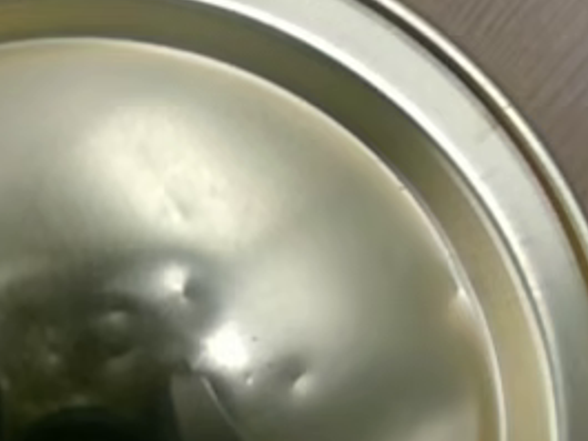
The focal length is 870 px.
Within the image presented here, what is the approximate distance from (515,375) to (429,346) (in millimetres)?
15

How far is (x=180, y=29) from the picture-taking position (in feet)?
0.457

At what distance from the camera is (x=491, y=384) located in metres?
0.150

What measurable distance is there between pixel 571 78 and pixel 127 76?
179 millimetres

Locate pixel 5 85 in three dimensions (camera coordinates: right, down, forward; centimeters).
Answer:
(-4.7, -2.2, 13.6)

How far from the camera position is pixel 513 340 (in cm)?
14.8

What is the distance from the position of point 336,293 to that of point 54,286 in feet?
0.151

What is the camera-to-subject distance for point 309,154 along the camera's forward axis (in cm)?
14.4

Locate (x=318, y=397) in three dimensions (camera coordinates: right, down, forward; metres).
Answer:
(0.004, 0.029, 0.144)

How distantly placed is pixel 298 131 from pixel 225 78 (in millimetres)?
15

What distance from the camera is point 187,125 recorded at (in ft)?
0.461

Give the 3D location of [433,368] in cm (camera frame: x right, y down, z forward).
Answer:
(2.3, 2.5, 14.8)

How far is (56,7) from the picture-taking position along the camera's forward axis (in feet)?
0.442

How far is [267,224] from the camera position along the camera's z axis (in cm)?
14.2

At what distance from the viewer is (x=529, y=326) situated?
14.6 centimetres

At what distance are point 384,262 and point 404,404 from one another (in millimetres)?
24

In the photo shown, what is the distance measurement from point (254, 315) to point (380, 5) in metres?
0.054

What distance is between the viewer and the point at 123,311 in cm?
13.8
